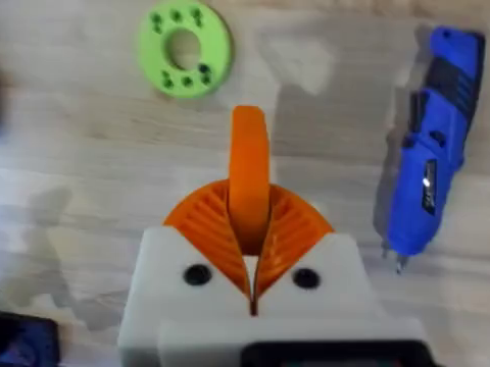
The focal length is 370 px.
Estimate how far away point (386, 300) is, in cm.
41.3
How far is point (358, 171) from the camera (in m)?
0.380
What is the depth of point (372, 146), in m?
0.371
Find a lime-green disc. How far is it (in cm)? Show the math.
Position in the image: (206, 21)
Endpoints: (138, 48), (231, 48)
Size in pixels = 231 - 138 = 93 px
Actual size ~ 8.9 cm
Depth = focal length * actual size / size in pixels = 370 * 8.9 / 93 = 35.4 cm
